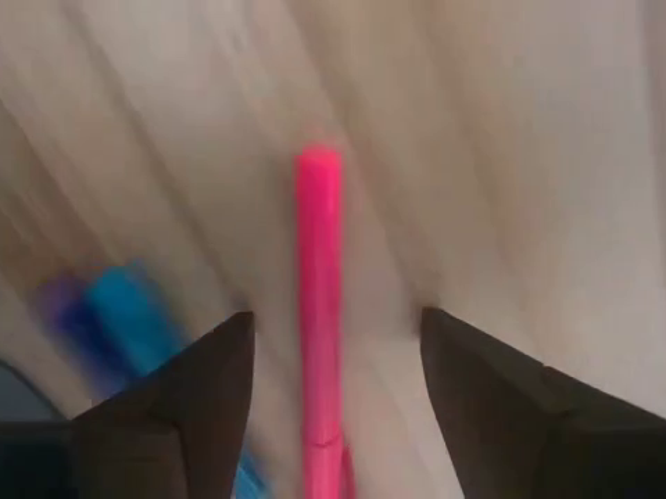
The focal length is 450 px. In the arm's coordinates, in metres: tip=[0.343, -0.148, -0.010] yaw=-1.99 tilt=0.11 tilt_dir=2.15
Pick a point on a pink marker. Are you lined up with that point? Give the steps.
Pink marker: pixel (319, 277)
Going straight down, the gripper lands at: (342, 328)
Gap right in the image: about -0.006 m
Gap up in the image: about 0.015 m
Image right, in the arm's axes = (cos(yaw), sin(yaw)) = (cos(-1.99), sin(-1.99)) = (-0.407, -0.913)
Image up, in the arm's axes = (-sin(yaw), cos(yaw)) = (0.913, -0.407)
Move = gap right * image right + gap up * image up = -0.006 * (-0.407, -0.913) + 0.015 * (0.913, -0.407) = (0.016, -0.001) m
Goal = tip + move = (0.343, -0.148) + (0.016, -0.001) = (0.359, -0.149) m
Length of the move = sqrt(0.016^2 + (-0.001)^2) = 0.016 m
Lined up (within 0.02 m)? 0.016 < 0.02, so yes
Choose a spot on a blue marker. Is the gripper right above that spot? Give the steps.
Blue marker: pixel (122, 326)
Going straight down, the gripper lands at: (342, 328)
Gap right in the image: about -0.053 m
Gap up in the image: about 0.001 m
Image right, in the arm's axes = (cos(yaw), sin(yaw)) = (cos(-1.99), sin(-1.99)) = (-0.407, -0.913)
Image up, in the arm's axes = (-sin(yaw), cos(yaw)) = (0.913, -0.407)
Move = gap right * image right + gap up * image up = -0.053 * (-0.407, -0.913) + 0.001 * (0.913, -0.407) = (0.022, 0.048) m
Goal = tip + move = (0.343, -0.148) + (0.022, 0.048) = (0.365, -0.100) m
Length of the move = sqrt(0.022^2 + 0.048^2) = 0.053 m
Lined up (within 0.02 m)? 0.053 >= 0.02, so no
